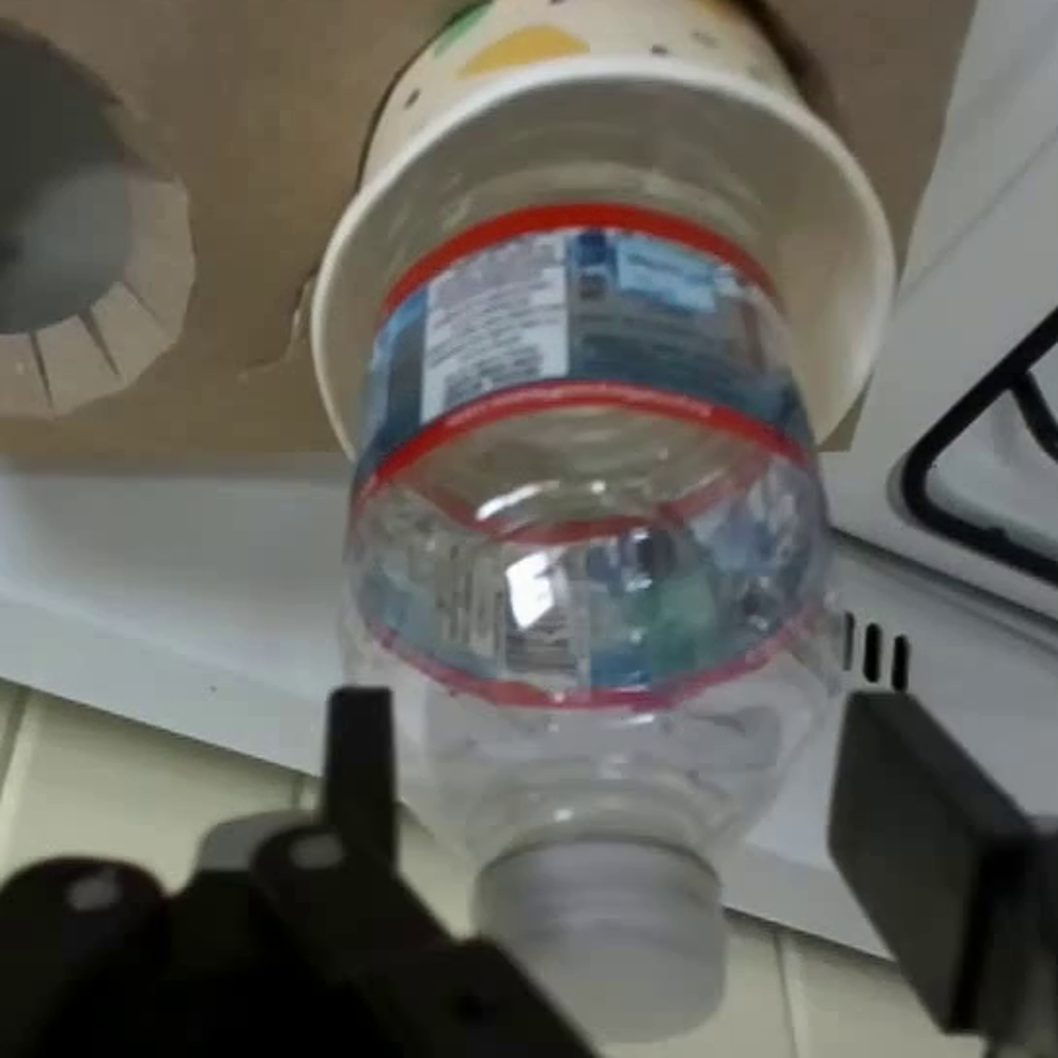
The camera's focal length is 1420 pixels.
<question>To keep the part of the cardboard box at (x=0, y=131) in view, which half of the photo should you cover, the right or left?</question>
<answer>right</answer>
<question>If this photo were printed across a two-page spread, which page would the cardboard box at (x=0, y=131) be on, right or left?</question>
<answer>left</answer>
